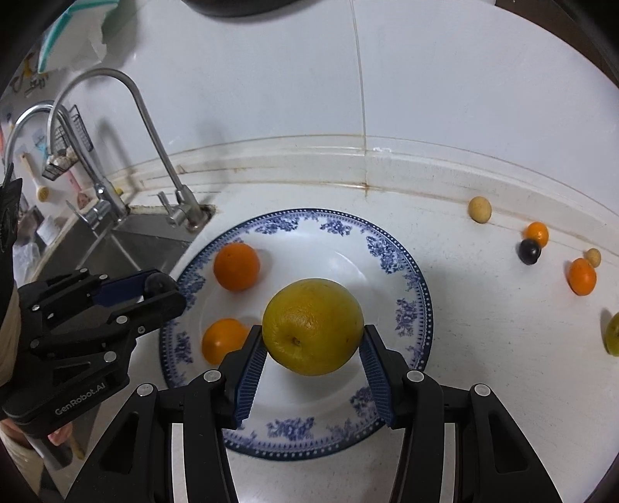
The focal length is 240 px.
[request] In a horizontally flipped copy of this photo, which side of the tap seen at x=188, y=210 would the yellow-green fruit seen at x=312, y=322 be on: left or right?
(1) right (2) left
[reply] 2
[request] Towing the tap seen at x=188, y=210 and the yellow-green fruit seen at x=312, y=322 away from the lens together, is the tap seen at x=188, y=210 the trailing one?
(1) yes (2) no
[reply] 2
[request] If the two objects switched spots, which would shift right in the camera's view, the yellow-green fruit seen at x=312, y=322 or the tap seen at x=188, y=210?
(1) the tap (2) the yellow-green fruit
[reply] 1
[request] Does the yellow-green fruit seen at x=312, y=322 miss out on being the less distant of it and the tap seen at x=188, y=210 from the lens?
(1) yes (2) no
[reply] 2
